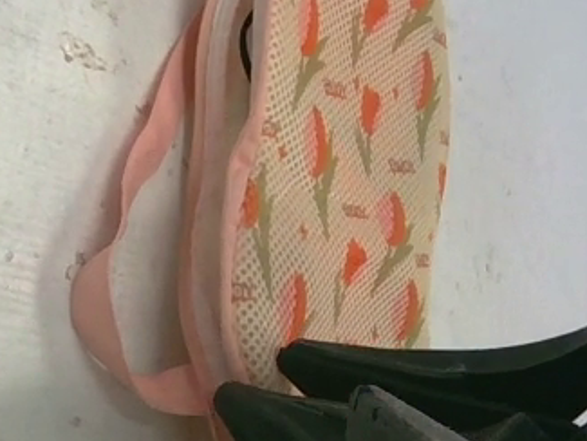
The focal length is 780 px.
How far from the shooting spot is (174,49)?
31.8cm

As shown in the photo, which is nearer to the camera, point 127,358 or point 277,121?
point 127,358

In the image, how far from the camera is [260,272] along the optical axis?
0.920ft

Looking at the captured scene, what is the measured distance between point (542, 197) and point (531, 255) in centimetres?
5.8

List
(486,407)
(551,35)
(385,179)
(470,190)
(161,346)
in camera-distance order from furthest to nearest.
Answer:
(551,35), (470,190), (385,179), (161,346), (486,407)

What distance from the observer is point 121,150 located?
0.956 ft

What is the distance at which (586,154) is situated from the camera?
79.6 cm

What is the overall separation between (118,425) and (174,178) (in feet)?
0.331

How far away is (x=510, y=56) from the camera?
2.123 ft

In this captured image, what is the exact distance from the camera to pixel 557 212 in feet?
2.331

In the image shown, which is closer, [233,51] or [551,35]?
[233,51]

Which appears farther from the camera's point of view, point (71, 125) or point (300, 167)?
point (300, 167)

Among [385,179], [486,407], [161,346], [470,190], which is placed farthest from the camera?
[470,190]

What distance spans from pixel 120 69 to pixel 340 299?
0.416ft

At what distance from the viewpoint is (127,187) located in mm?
288

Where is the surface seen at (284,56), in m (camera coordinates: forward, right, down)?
(0.310, -0.005, -0.061)

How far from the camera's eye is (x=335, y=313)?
1.060ft

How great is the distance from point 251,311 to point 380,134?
0.139 m

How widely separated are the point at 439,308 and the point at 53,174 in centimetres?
30.4

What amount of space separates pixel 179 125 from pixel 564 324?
48.6cm

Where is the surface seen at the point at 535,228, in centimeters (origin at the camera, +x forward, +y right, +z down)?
(66.2, 18.6, 0.9)

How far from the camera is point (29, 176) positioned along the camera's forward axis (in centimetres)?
25.4

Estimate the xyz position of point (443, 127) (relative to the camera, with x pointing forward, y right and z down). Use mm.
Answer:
(435, 75, -47)
